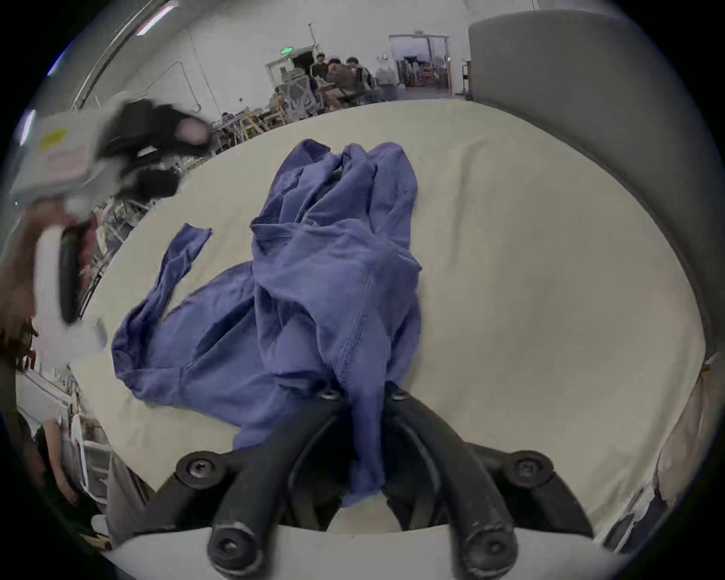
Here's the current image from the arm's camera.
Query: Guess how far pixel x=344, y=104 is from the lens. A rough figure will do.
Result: About 10 feet
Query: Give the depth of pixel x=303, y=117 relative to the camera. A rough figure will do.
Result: About 9 feet
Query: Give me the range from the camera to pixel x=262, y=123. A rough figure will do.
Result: About 12 feet
